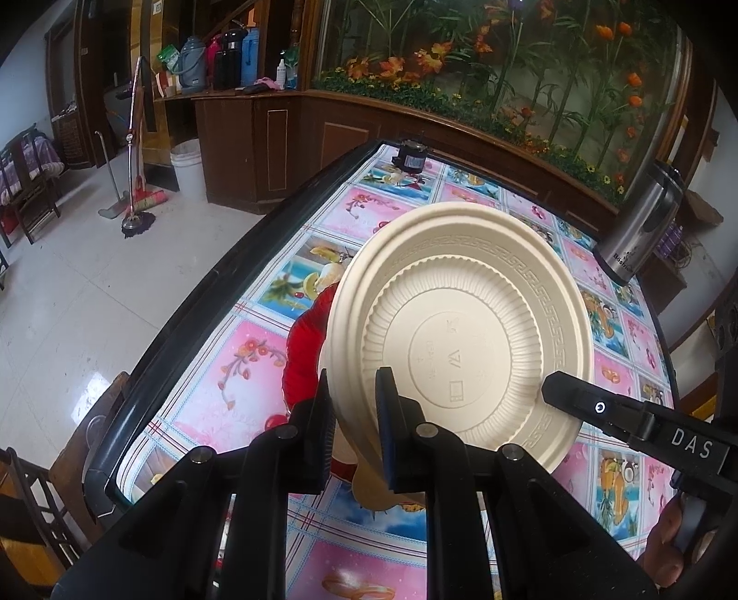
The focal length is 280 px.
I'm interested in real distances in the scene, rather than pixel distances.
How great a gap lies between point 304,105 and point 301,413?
1.48 meters

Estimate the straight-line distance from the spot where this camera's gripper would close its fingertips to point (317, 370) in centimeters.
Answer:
8.4

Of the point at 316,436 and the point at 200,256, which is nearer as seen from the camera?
the point at 316,436

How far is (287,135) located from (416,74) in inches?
28.32

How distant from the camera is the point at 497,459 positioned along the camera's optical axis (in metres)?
0.06

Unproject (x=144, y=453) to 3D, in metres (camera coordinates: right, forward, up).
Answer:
(-0.174, 0.162, -0.124)

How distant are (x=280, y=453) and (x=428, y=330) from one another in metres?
0.10

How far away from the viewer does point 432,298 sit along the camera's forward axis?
0.507ft

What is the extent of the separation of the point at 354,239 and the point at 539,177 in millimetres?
1195

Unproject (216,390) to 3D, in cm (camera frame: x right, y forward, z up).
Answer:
(-11.9, 21.6, -7.5)

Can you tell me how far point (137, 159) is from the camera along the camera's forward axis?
1426 mm

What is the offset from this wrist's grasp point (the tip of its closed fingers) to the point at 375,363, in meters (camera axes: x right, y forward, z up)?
(0.010, 0.003, 0.006)

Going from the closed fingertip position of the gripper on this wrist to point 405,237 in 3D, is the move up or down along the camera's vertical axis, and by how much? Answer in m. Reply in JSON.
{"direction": "up", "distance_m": 0.064}

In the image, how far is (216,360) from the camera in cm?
23.4

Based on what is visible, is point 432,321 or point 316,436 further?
point 432,321

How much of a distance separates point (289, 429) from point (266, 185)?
1611mm

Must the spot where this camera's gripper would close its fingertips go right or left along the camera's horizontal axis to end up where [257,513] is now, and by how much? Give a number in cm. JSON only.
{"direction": "left", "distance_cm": 2.1}

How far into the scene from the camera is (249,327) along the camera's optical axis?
0.26m

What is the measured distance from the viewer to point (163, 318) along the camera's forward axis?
105.3 cm

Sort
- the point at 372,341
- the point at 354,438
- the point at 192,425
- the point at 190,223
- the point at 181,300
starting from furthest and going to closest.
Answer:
the point at 190,223 → the point at 181,300 → the point at 192,425 → the point at 372,341 → the point at 354,438

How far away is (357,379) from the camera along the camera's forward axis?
0.334 ft

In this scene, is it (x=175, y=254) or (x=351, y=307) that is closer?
(x=351, y=307)

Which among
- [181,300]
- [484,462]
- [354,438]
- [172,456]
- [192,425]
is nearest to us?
[484,462]

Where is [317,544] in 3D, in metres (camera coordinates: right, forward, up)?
(-0.027, 0.147, -0.172)

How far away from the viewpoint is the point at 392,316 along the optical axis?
146 mm

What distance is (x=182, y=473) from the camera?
2.18 inches

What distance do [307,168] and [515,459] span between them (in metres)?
1.60
